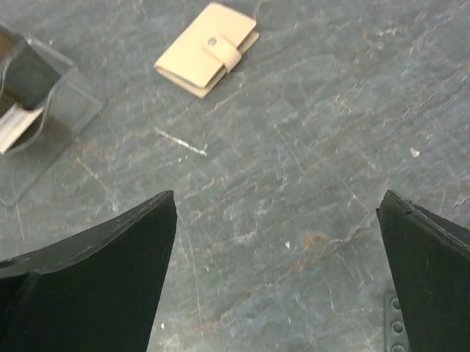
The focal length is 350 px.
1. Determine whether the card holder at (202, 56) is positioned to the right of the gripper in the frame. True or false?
false
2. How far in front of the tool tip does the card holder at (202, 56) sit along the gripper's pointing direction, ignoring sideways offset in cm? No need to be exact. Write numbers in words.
twenty-five centimetres
